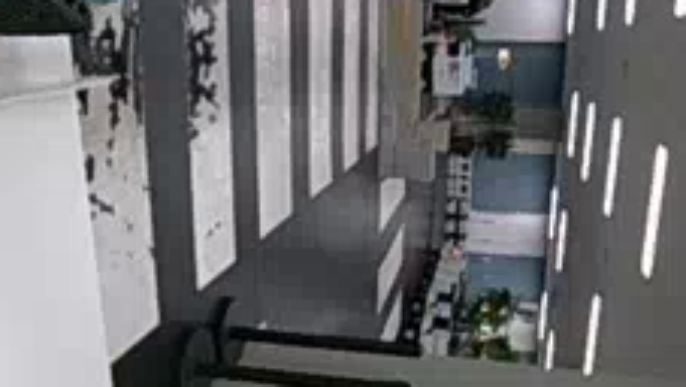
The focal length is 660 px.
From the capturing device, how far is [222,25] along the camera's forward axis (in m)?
2.772

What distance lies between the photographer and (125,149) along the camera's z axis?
2089 millimetres

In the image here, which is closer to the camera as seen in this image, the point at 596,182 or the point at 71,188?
the point at 71,188

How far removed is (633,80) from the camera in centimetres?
773.7

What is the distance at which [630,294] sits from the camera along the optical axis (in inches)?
271.60

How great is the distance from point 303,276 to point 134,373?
2094 mm

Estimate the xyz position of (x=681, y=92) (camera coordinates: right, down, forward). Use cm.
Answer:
(290.2, -86.6, 567.0)

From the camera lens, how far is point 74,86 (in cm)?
56.9

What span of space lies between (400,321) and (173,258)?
7.254 m

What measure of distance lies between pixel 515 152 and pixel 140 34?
12.917 metres

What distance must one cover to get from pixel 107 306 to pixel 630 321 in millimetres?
6136

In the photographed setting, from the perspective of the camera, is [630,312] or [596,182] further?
[596,182]

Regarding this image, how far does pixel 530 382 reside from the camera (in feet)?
9.562

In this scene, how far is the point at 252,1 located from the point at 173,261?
52.46 inches

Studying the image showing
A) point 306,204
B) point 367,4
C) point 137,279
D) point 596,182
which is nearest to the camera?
point 137,279

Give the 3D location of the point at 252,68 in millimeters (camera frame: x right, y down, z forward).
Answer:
(-430, -592, 3132)

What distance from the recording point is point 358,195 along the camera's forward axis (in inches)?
227.76

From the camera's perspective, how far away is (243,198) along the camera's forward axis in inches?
122.13

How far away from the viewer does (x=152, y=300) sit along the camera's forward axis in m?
2.308

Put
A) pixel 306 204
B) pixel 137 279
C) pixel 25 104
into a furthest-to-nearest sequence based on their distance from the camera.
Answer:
pixel 306 204 → pixel 137 279 → pixel 25 104

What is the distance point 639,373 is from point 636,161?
7.720ft

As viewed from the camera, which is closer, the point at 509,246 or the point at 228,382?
the point at 228,382

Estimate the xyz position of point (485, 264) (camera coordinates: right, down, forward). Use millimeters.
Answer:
(3116, 1573, 14386)
